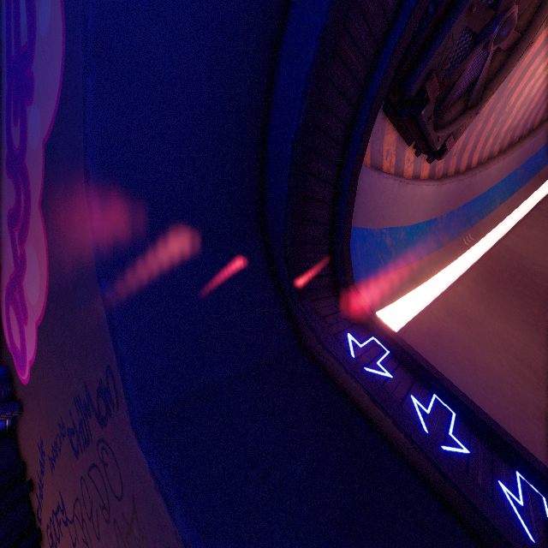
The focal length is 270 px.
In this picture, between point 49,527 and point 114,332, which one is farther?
point 49,527

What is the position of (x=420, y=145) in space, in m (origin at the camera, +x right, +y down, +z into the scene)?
(4.76, -4.15, 8.89)

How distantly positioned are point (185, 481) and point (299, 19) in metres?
5.72

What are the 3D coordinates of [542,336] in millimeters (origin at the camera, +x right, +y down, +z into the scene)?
(11335, 2621, 11570)

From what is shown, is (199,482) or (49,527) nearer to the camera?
(199,482)

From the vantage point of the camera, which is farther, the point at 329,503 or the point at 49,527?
the point at 49,527

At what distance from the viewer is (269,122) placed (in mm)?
4410

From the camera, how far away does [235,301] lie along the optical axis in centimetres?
359

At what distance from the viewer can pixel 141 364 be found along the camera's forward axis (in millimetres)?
2441

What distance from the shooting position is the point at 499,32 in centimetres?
682

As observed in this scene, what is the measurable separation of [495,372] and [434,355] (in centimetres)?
245

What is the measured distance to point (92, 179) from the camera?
2.61 m

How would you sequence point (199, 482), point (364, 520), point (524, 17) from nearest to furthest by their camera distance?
point (199, 482), point (364, 520), point (524, 17)

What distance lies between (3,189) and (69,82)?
3.59 meters

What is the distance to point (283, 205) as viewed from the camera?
4312 millimetres

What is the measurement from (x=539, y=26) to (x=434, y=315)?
9.17 metres

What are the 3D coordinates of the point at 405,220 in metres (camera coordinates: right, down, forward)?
(5.15, -2.10, 10.73)

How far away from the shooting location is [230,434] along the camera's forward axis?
8.30ft

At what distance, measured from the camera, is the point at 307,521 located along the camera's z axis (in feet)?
7.44

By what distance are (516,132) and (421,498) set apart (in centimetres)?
2521

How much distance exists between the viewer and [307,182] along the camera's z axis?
504 cm

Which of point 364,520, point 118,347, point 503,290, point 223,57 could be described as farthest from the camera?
point 503,290

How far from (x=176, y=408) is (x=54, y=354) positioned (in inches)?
83.5
